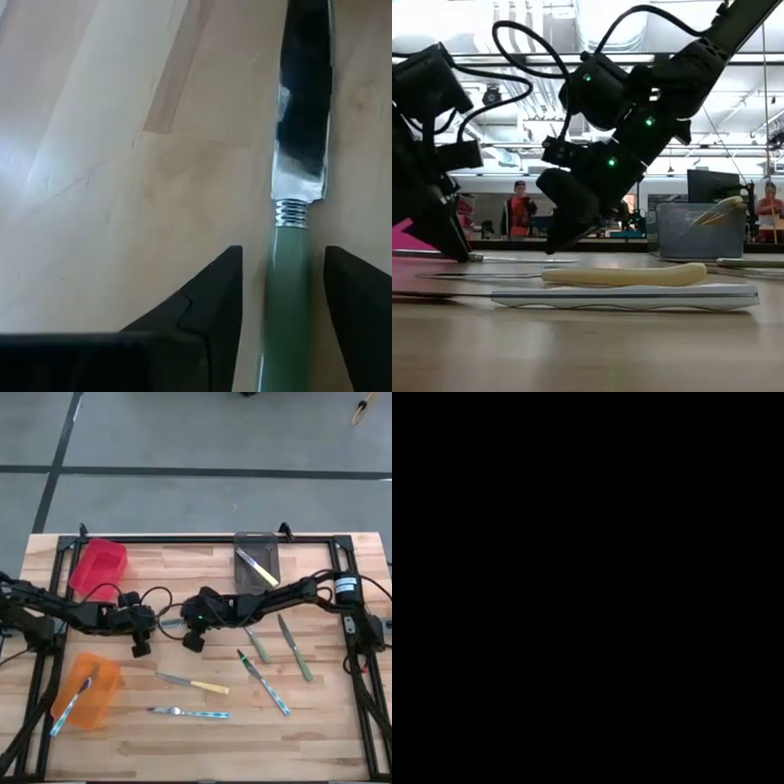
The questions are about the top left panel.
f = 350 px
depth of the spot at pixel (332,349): 4 inches.
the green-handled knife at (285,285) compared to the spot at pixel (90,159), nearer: The green-handled knife at (285,285).
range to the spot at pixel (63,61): 6 inches.
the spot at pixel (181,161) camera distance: 5 inches.
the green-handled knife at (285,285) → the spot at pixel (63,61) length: 5 inches.
